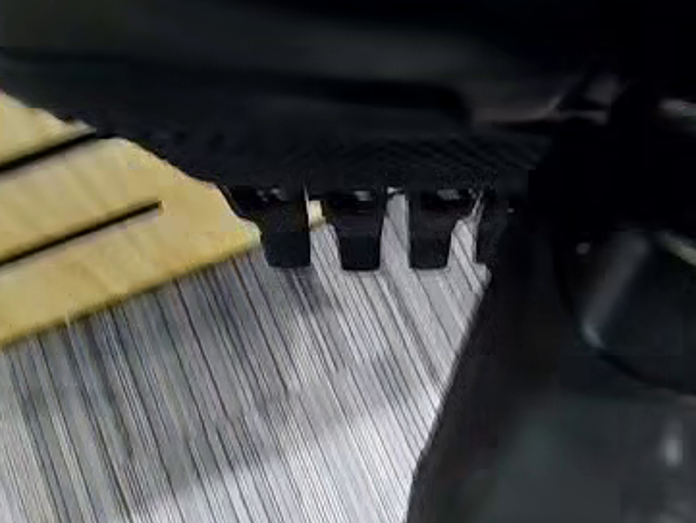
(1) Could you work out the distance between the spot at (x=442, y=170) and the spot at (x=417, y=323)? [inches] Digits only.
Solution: 22.0
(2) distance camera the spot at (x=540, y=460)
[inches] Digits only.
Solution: 1.8
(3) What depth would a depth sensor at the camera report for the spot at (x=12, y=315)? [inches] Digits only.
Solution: 20.9
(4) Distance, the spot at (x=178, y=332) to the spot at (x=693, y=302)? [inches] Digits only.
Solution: 24.6
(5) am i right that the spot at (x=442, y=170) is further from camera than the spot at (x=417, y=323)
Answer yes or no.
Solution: No
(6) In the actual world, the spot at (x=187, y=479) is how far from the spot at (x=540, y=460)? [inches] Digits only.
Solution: 22.8
